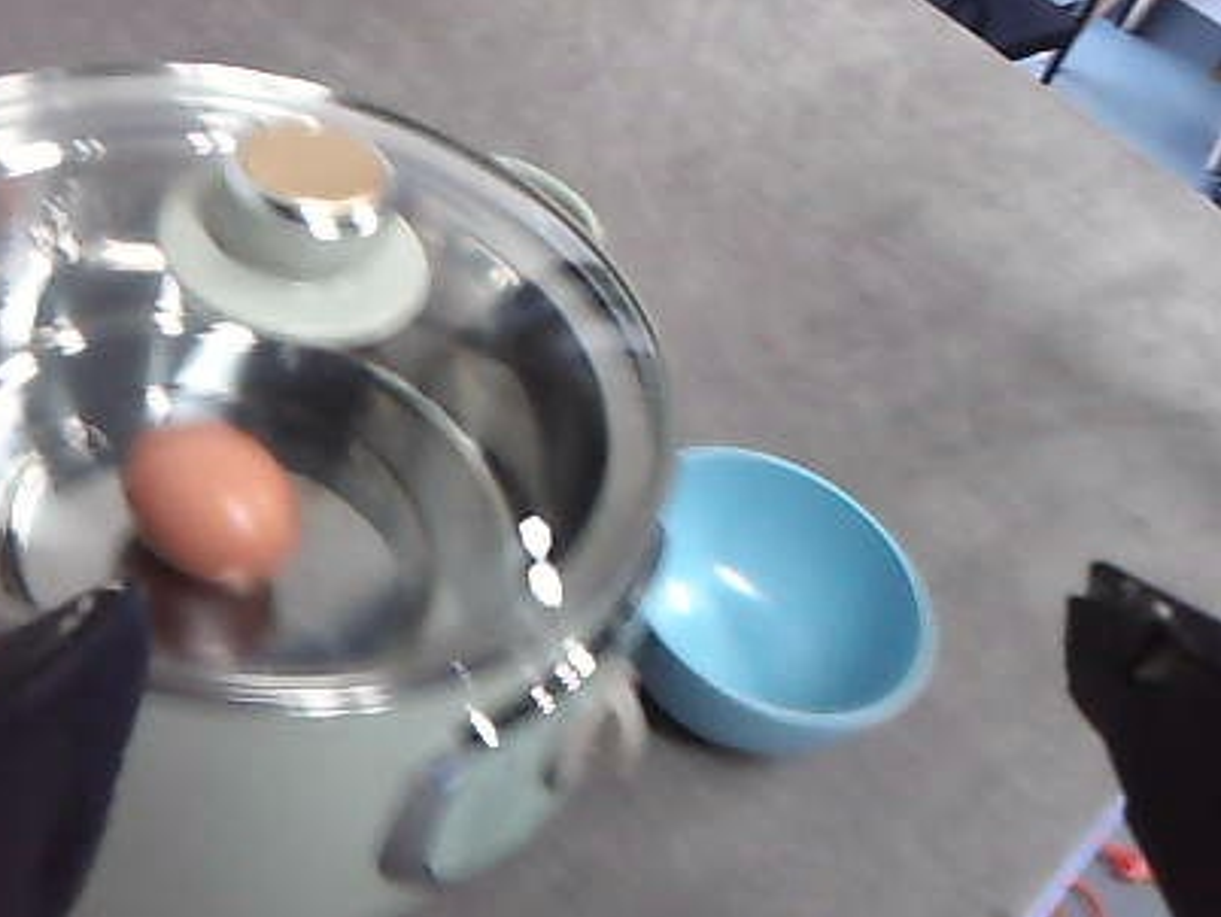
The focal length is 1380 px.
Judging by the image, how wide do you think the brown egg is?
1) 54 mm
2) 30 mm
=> 1
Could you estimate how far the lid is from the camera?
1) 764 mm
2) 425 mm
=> 2
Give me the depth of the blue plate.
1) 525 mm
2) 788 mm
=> 1
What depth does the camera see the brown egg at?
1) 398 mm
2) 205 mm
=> 1
